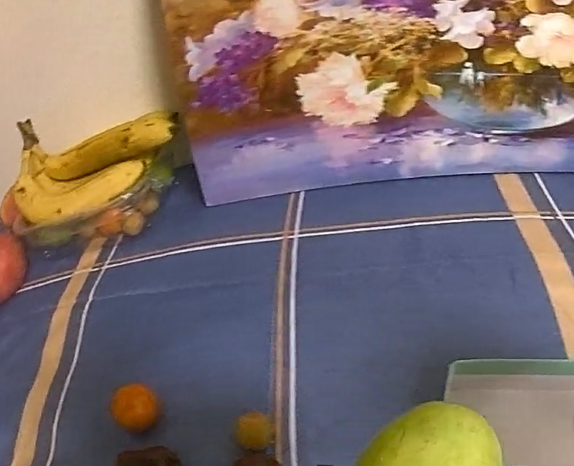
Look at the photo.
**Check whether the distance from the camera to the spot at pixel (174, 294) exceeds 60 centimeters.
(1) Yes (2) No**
(2)

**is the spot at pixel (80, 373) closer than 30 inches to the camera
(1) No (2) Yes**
(2)

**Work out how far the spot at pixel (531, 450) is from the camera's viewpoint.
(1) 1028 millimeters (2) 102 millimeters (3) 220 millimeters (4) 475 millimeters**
(3)

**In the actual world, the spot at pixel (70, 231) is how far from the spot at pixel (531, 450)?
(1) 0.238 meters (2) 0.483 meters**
(2)

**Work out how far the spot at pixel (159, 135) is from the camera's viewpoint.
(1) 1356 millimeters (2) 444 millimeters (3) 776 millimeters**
(2)

